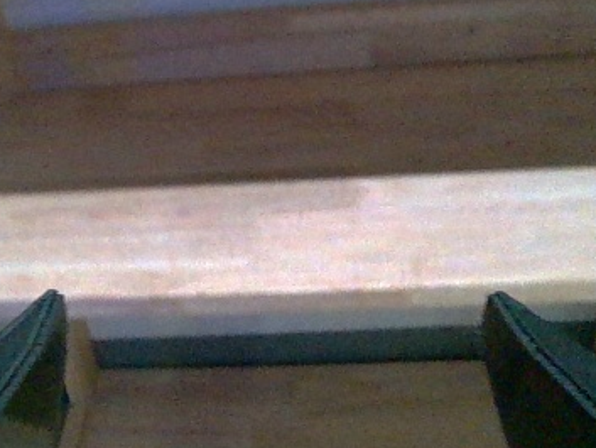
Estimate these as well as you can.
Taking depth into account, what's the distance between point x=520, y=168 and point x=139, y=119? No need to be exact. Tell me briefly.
Straight line: 294 mm.
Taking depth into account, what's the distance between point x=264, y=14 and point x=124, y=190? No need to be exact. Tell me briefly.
Straight line: 219 mm.
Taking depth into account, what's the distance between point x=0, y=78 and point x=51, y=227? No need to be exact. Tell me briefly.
Straight line: 217 mm.
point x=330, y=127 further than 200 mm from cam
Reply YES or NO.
YES.
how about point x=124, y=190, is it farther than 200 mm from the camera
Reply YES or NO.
YES.
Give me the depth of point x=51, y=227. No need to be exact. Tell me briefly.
Point x=51, y=227 sits about 429 mm away.
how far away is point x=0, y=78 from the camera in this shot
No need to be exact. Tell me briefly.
Maybe 567 mm.
